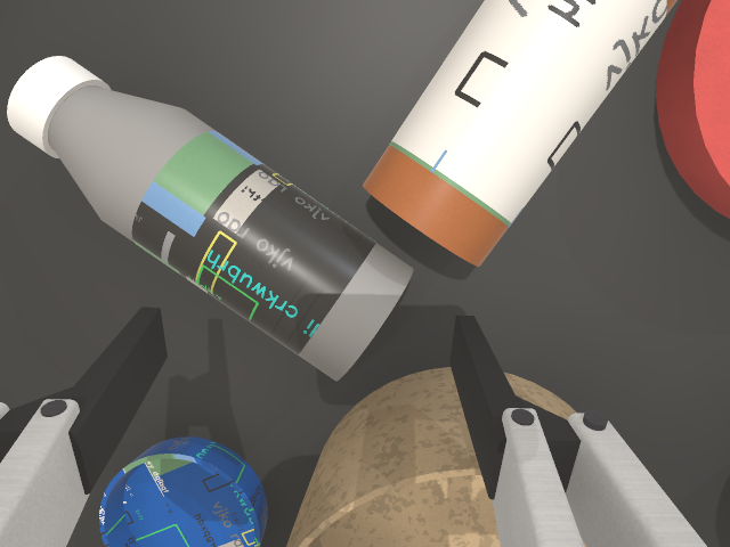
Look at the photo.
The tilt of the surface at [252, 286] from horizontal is 15°.
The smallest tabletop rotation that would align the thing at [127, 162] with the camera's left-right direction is 34°.
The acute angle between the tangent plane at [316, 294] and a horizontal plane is 10°.
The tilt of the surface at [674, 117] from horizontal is 90°.
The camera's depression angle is 78°.
